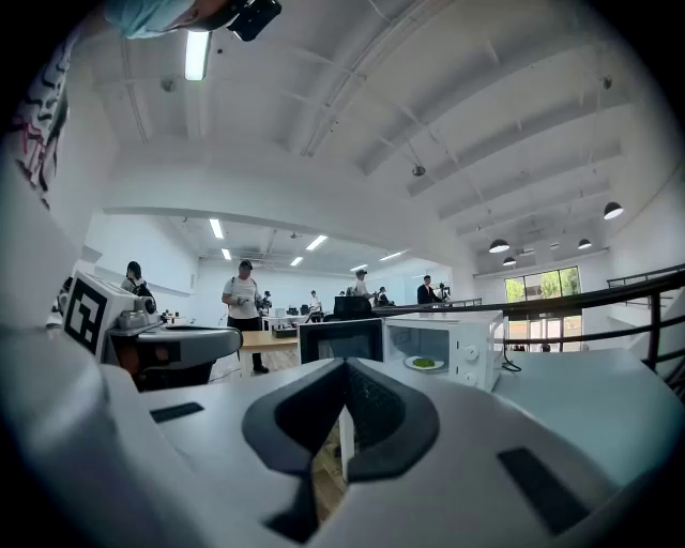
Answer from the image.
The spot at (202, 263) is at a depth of 457 cm.
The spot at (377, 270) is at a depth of 570 cm.
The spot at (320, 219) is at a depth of 238 cm.
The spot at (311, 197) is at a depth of 234 cm.
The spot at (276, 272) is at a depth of 542 cm.
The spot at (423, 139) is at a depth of 209 cm.
